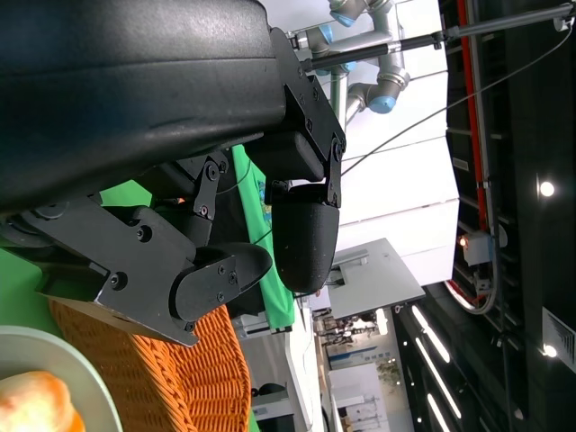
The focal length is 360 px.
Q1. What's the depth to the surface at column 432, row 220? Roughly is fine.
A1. 209 cm

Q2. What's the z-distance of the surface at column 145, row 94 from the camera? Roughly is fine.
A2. 6 cm

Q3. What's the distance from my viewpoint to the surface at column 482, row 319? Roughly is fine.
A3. 478 cm

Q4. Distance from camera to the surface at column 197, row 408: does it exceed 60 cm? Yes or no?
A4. No

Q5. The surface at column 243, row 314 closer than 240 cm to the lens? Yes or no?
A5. Yes

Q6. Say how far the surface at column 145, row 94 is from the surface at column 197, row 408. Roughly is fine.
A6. 46 cm

